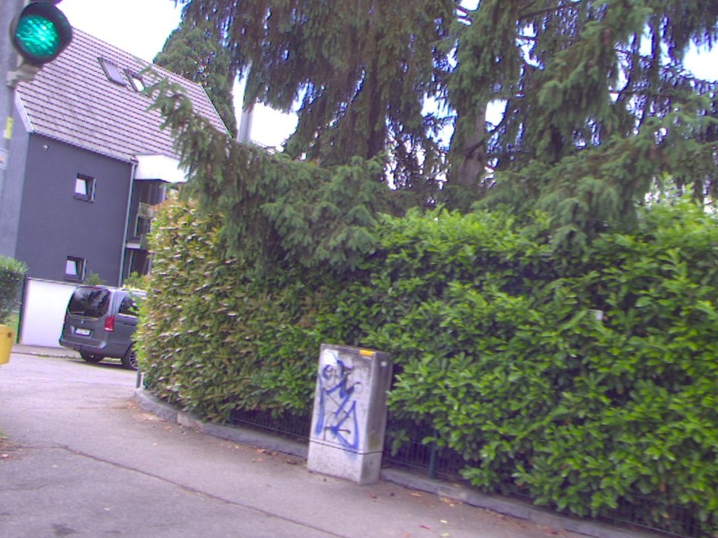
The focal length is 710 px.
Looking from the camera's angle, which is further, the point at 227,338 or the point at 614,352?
the point at 227,338

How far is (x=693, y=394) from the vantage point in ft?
15.8

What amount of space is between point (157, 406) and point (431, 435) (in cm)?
368

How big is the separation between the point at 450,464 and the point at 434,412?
3.09 ft

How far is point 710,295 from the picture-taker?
4918 mm

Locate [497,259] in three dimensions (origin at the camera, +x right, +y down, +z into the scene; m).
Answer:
(1.17, -0.08, 5.97)

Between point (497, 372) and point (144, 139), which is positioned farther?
point (144, 139)

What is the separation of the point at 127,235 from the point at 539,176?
76.7ft

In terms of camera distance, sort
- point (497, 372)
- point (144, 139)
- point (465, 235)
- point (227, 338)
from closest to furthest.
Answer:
point (497, 372) < point (465, 235) < point (227, 338) < point (144, 139)

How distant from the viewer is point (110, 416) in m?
8.29

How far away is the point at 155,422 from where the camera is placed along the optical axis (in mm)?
8144

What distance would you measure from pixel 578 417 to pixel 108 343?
13.9m

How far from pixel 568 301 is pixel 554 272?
332 millimetres

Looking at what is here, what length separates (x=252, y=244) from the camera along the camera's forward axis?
684 cm

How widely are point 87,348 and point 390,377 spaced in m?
12.9

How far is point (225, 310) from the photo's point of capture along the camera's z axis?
24.7 feet

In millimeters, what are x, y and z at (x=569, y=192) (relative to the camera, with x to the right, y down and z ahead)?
(1660, -578, 5589)

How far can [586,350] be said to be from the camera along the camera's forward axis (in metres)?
5.30

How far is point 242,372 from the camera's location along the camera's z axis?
7337 mm

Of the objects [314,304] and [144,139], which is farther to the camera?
[144,139]

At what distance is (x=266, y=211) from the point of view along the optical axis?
6608 mm

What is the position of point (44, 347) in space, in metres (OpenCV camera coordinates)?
(-8.21, 2.03, 19.22)

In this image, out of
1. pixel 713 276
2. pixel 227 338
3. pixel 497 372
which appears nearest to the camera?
pixel 713 276
